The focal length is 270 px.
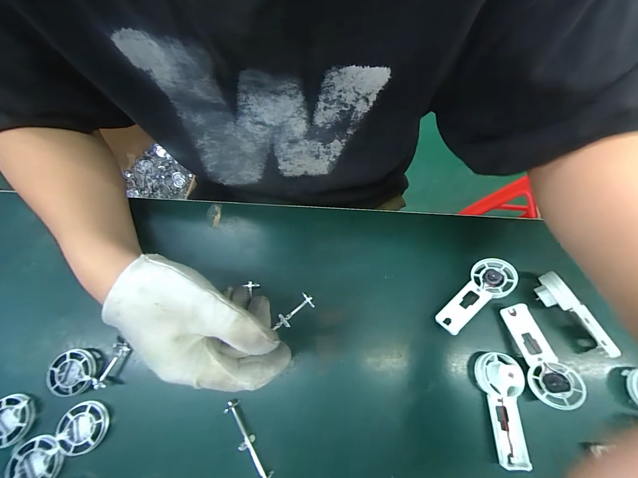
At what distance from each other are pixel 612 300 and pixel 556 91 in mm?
148

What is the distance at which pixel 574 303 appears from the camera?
0.268 m

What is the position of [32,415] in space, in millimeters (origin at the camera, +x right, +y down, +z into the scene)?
(-259, 160, 246)

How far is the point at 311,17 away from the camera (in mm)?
194

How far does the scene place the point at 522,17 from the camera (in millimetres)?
169

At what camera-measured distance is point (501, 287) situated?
276 millimetres

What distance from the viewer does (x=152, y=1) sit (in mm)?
192

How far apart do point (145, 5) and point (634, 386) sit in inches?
21.37

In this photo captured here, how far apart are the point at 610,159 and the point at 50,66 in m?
0.457

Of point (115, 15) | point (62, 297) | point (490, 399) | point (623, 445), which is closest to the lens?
point (623, 445)

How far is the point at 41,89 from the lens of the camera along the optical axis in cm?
23.0

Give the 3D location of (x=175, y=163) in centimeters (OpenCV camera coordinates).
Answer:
(-62.3, -32.7, 117.8)

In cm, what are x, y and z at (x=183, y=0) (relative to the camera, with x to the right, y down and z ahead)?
(-9.3, -16.4, 18.6)

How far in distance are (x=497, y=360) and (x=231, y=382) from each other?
250 millimetres

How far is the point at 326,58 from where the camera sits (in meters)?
0.232

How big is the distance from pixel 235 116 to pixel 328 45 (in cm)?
14.3

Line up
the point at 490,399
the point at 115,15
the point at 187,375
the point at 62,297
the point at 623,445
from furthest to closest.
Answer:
the point at 62,297 → the point at 490,399 → the point at 115,15 → the point at 187,375 → the point at 623,445

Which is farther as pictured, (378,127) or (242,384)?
(378,127)

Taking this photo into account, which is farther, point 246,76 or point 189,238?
point 189,238

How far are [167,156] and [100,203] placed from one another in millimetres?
1077

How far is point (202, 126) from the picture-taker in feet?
1.052

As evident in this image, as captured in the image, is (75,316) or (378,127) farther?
(75,316)

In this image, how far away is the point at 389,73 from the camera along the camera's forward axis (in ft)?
0.798
